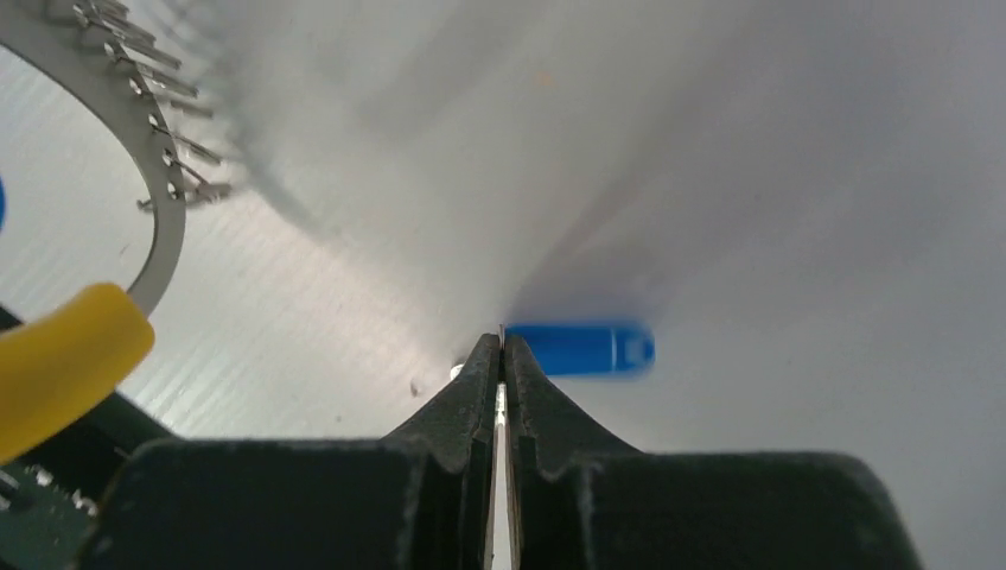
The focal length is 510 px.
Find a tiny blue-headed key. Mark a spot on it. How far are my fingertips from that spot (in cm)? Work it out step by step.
Where the fingertips would meet: pixel (501, 344), depth ≈ 14.9 cm
Tiny blue-headed key: pixel (585, 349), depth ≈ 15.9 cm
Forward = object depth − fingertip depth = 15.9 − 14.9 = 1.0 cm
Right of the fingertips ≈ 2.6 cm
Down from the fingertips ≈ 0.3 cm
Straight-line distance = √(forward² + right² + down²) = √(1.0² + 2.6² + 0.3²) = 2.8 cm
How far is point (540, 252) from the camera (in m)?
0.153
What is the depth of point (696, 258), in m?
0.155
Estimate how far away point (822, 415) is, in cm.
17.2
